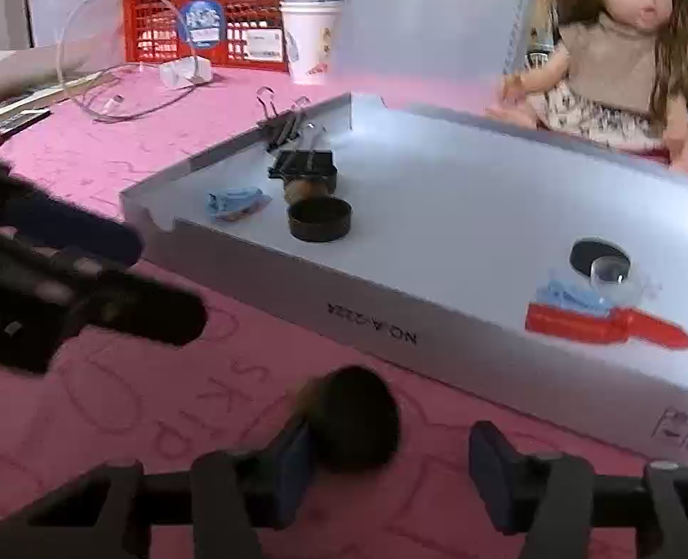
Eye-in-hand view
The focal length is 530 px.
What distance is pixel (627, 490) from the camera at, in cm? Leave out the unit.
7.7
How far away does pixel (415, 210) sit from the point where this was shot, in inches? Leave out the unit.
12.1
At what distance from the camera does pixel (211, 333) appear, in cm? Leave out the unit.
21.9
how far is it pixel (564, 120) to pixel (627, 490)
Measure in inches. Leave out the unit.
18.1
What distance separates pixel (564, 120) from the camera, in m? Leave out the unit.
0.464
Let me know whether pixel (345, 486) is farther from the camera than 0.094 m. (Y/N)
Y
